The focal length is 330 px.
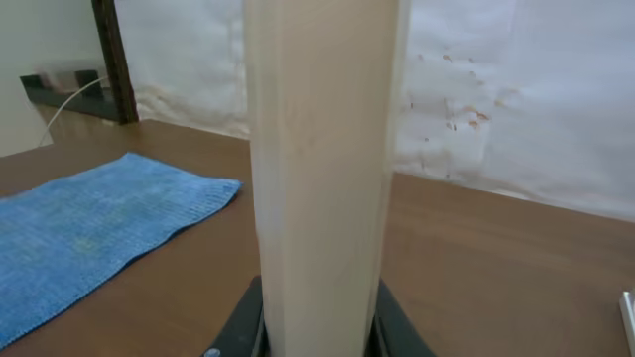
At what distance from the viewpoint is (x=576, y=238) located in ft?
1.219

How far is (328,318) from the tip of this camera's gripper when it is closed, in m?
0.031

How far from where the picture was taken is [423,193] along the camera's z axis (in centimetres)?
47.1

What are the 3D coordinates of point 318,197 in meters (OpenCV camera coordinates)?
(0.001, 0.003, 0.058)

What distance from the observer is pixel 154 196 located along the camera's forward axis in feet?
1.558

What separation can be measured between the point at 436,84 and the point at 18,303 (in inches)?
21.17

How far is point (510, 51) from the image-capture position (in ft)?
1.323

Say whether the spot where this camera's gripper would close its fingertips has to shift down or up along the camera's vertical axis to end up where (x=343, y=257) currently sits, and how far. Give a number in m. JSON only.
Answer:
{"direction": "up", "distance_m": 0.020}

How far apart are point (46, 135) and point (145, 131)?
969 mm

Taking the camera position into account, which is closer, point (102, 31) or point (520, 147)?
point (520, 147)

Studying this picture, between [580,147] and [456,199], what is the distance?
0.516 ft

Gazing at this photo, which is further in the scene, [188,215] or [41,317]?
[188,215]

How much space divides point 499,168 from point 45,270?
0.566 m

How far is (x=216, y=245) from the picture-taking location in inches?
14.80

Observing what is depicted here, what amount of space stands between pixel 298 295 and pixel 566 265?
14.94 inches

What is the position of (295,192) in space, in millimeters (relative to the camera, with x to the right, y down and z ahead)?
(-4, 2, 57)

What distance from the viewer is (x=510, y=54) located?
0.404 m

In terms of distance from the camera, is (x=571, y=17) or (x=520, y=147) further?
(x=520, y=147)

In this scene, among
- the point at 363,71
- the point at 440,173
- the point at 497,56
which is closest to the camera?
the point at 363,71

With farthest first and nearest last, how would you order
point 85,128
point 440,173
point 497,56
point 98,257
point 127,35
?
point 85,128, point 127,35, point 440,173, point 497,56, point 98,257

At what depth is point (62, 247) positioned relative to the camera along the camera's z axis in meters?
0.373

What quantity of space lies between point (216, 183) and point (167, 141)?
282mm

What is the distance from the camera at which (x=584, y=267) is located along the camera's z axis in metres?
0.328

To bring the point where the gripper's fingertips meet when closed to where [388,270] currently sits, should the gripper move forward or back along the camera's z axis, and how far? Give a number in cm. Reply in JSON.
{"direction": "forward", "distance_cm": 23.5}

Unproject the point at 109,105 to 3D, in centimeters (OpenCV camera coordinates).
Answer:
(-65.5, -23.9, 102.7)

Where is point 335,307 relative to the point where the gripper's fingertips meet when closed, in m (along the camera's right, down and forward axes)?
(0.004, -0.008, -0.031)

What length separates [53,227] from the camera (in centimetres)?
40.8
